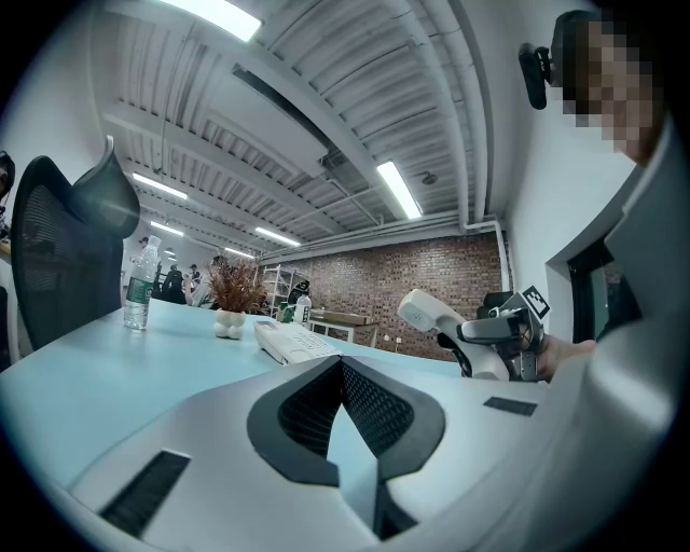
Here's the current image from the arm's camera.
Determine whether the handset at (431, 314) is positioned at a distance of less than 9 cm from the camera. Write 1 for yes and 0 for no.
0
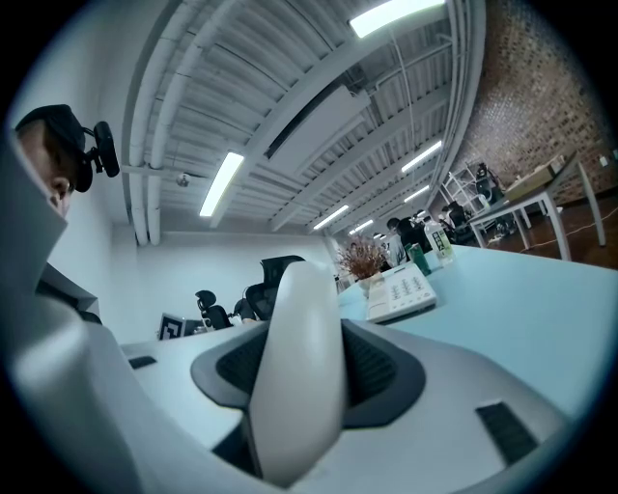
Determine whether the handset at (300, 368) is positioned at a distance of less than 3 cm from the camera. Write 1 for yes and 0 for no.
0
